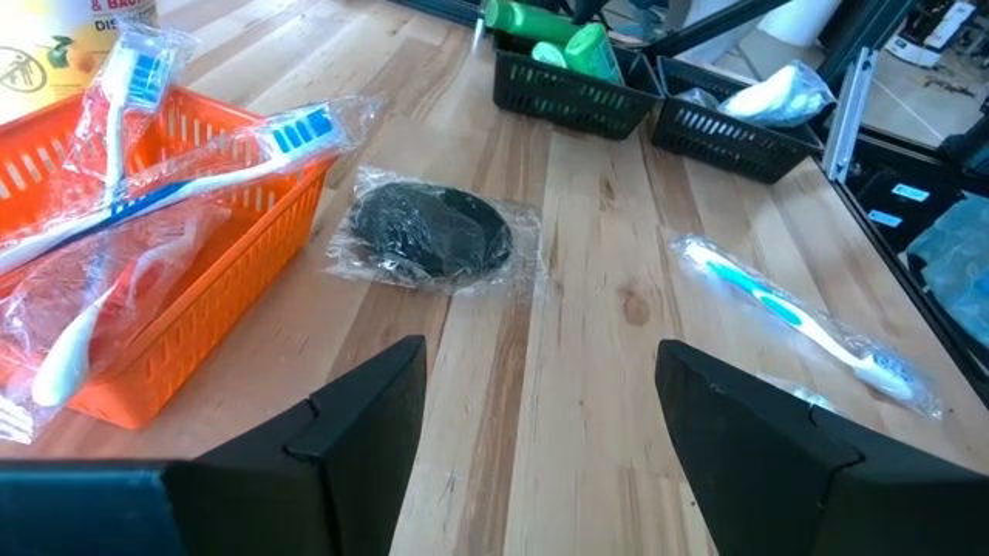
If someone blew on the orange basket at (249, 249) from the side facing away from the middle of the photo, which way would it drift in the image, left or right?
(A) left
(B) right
(B)
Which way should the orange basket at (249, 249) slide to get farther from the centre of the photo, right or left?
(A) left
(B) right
(A)
